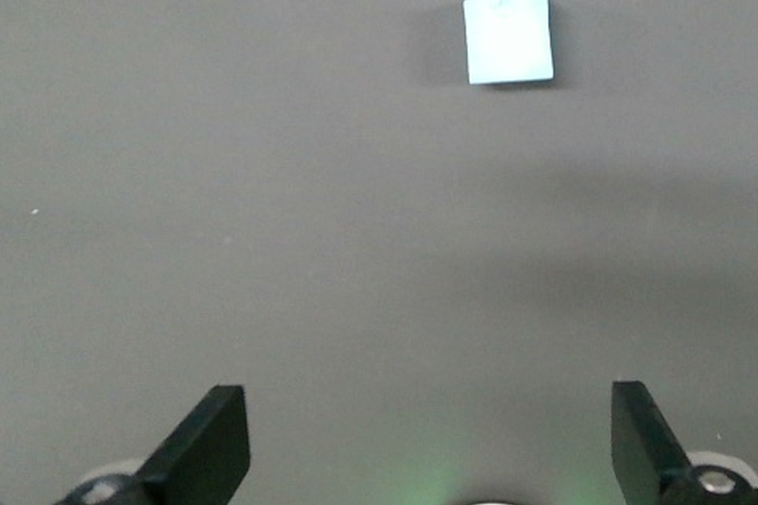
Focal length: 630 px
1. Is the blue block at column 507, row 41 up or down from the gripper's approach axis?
up
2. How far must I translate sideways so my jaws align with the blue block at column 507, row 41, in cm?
3.6 cm right
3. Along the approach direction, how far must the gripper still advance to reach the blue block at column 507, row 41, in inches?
11.9 in
